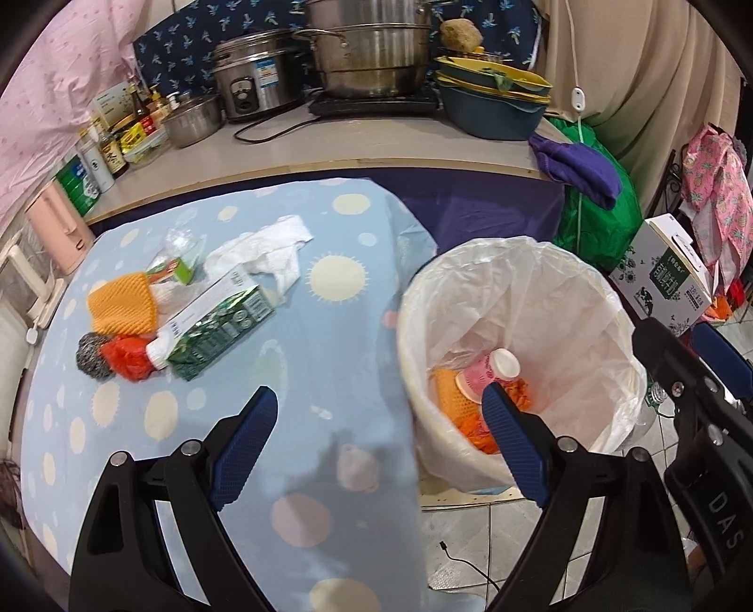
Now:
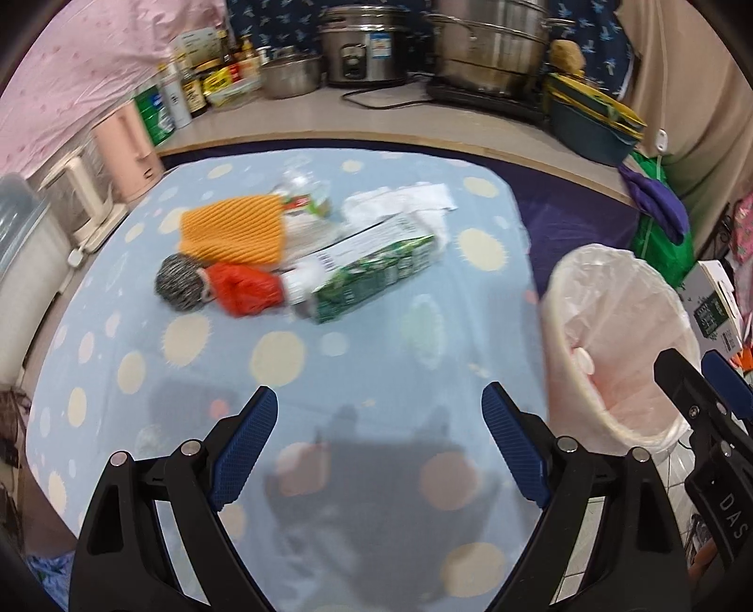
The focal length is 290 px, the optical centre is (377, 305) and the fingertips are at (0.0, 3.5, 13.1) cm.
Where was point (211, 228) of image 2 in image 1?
[107, 306]
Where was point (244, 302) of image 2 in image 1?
[132, 371]
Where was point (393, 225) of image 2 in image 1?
[227, 281]
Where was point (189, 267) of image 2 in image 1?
[95, 344]
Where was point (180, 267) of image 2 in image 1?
[89, 346]
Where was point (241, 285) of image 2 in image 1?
[126, 357]
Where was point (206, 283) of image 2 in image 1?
[106, 357]
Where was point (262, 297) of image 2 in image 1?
[142, 365]
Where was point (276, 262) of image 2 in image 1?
[152, 330]
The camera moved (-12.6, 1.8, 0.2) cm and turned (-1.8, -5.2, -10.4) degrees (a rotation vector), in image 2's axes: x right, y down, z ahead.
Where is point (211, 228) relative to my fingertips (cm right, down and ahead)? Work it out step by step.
Same point in image 1: (107, 306)
Lens distortion: too large to triangulate
Estimated depth ≈ 26.5 cm
Right of the camera ≈ -17.8 cm
Down from the camera ≈ -8.3 cm
From the fingertips = (right, down, depth) − fingertips = (-17.8, -8.3, 26.5) − (0.0, 3.5, 13.1) = (-17.8, -11.8, 13.4) cm
Is that point where the fingertips would close? no
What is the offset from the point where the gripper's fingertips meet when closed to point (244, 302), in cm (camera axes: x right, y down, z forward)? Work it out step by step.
Same point in image 1: (132, 371)
Lens distortion: too large to triangulate
Estimated depth ≈ 24.0 cm
Right of the camera ≈ -11.8 cm
Down from the camera ≈ -0.2 cm
From the fingertips = (right, down, depth) − fingertips = (-11.8, -0.2, 24.0) − (0.0, 3.5, 13.1) = (-11.8, -3.7, 10.9) cm
Is that point where the fingertips would close? no
